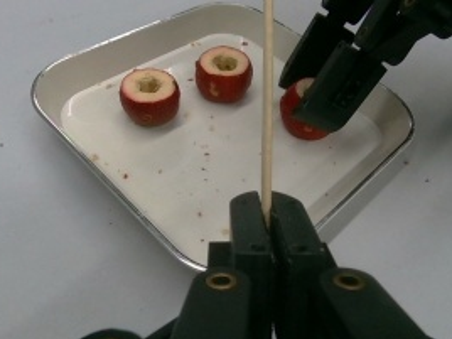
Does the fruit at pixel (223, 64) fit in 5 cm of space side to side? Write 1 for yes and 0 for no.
1
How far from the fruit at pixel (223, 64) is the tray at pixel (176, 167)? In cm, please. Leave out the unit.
6.7
